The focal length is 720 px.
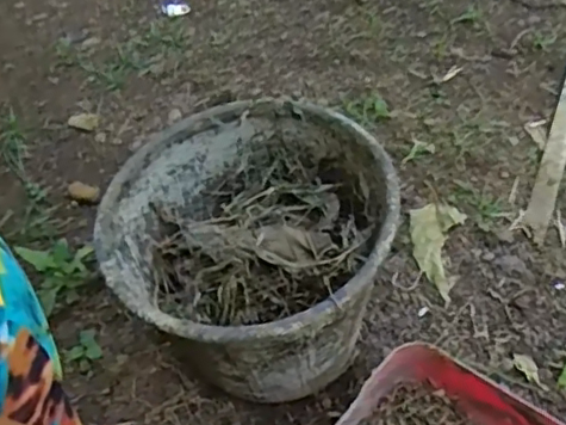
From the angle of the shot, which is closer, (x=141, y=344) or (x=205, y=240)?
(x=205, y=240)

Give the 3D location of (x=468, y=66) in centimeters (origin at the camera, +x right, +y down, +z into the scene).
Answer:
(28.7, -22.5, 110.5)

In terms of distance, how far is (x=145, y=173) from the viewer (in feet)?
2.283

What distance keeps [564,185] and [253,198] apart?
0.449m

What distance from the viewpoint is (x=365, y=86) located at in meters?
1.089

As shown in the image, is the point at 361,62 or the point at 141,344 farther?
the point at 361,62

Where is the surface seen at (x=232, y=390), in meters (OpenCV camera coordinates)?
(-0.050, 0.178, 0.721)

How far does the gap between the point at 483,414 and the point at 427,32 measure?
0.720m

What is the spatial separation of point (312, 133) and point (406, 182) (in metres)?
0.258

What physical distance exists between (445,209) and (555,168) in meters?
0.179

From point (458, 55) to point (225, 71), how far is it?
0.367m

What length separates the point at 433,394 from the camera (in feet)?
2.263

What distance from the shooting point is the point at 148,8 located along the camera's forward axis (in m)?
1.253

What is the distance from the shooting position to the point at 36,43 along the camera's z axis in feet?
4.016

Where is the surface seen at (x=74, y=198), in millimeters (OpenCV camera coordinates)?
(-279, -18, 973)

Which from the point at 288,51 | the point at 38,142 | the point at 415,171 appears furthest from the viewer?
the point at 288,51

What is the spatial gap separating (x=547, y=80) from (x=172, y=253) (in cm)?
67.4

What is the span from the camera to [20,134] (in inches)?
42.21

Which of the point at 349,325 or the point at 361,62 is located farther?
the point at 361,62

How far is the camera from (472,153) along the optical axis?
0.960 metres

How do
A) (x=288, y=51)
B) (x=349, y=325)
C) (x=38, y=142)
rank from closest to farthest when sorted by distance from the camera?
1. (x=349, y=325)
2. (x=38, y=142)
3. (x=288, y=51)

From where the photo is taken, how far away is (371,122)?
101.6cm

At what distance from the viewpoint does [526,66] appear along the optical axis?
43.97 inches
